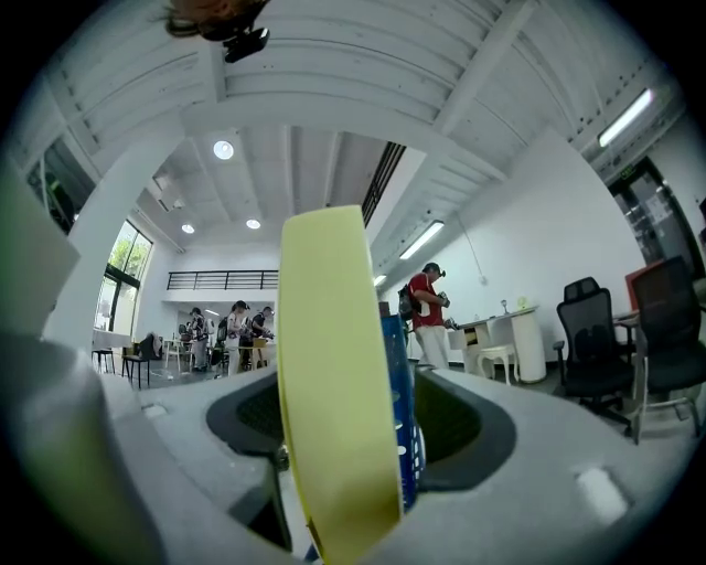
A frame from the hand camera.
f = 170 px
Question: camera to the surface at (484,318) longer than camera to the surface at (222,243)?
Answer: No.

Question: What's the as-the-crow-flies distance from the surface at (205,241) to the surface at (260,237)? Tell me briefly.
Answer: Roughly 8.6 feet.

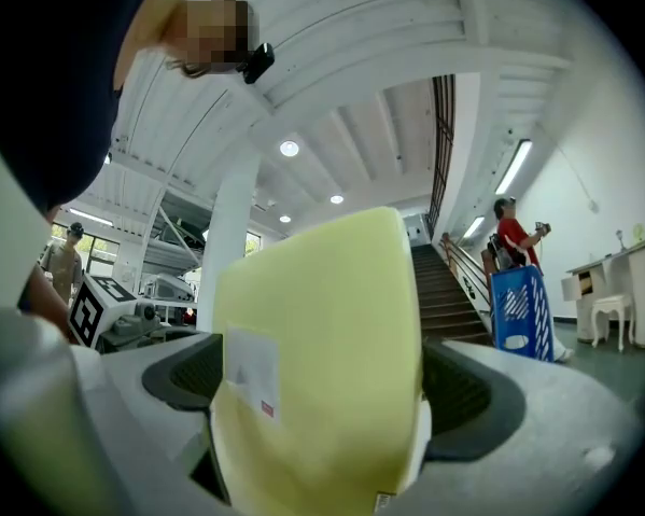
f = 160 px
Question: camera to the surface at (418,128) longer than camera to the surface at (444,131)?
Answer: Yes.

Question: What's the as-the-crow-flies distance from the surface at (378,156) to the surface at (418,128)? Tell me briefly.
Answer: Roughly 6.3 feet.

